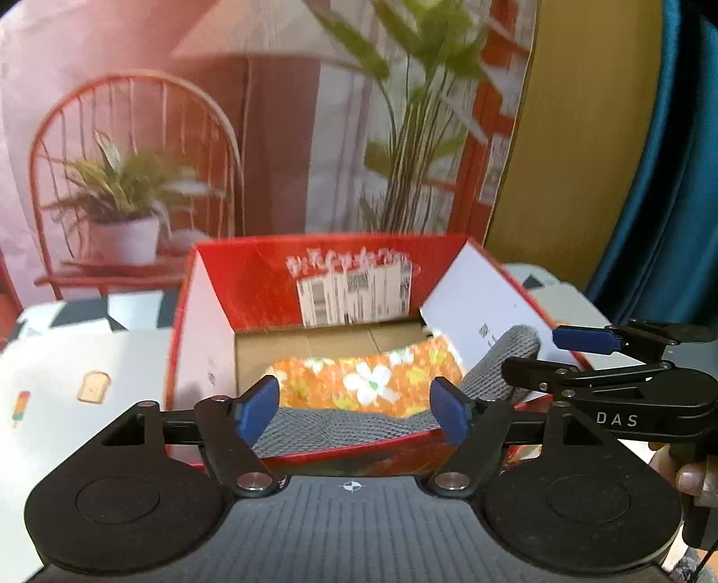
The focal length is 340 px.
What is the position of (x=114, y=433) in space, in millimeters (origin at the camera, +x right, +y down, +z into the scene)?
(-67, 36, 72)

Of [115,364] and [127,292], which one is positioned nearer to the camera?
[115,364]

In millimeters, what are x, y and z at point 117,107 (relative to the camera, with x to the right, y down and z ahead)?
(-345, -288, 335)

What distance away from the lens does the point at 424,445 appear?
0.167m

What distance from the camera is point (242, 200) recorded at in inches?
19.77

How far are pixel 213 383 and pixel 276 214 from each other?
365mm

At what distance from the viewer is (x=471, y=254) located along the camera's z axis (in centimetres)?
35.8

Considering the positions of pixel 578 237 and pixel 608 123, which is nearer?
pixel 608 123

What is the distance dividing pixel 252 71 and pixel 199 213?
241 millimetres

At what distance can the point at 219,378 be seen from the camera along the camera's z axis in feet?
0.848

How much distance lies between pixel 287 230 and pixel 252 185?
0.102m

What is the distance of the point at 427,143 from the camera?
0.522m

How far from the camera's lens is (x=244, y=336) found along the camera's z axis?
36.2 centimetres

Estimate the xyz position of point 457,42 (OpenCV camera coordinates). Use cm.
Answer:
(16.9, -42.9, 40.7)

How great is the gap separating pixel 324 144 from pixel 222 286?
0.975 ft

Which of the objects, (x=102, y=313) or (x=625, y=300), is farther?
(x=625, y=300)

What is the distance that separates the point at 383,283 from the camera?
1.213ft

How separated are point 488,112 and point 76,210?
739 millimetres

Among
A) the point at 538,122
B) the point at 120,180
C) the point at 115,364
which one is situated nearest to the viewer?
the point at 115,364

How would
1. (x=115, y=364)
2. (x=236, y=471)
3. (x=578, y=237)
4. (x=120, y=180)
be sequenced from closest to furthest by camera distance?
(x=236, y=471), (x=115, y=364), (x=120, y=180), (x=578, y=237)

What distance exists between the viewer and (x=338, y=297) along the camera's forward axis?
1.193ft

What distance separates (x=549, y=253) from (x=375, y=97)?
1.701ft

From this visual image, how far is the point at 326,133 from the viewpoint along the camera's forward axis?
47.2cm
